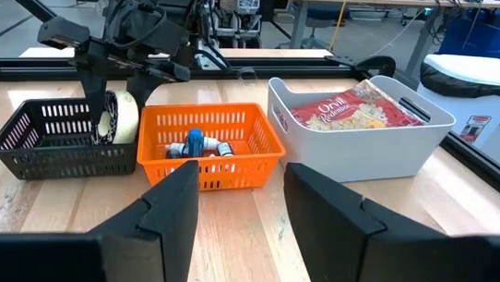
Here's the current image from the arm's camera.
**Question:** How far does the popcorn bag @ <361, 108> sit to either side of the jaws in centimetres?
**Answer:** Should be 18.6 cm to the right.

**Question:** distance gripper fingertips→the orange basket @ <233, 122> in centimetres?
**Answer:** Looks like 29.3 cm.

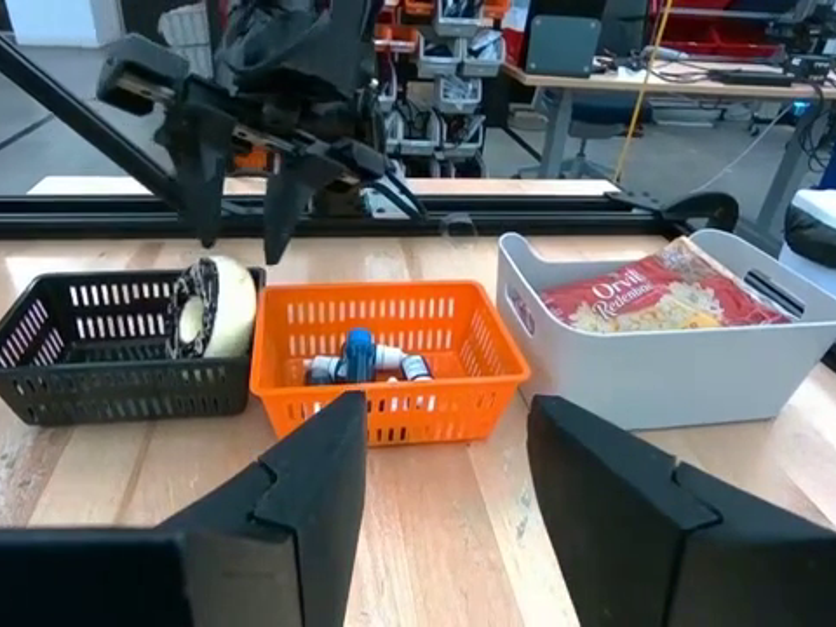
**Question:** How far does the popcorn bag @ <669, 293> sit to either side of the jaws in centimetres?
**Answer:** Should be 18.3 cm to the right.

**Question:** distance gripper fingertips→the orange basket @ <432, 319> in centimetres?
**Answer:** Looks like 29.3 cm.

